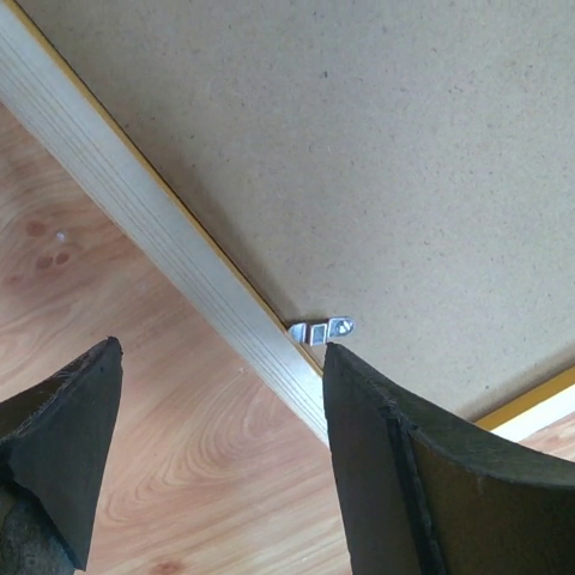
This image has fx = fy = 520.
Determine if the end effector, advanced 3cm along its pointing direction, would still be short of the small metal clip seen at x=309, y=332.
No.

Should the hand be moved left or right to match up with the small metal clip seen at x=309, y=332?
Right.

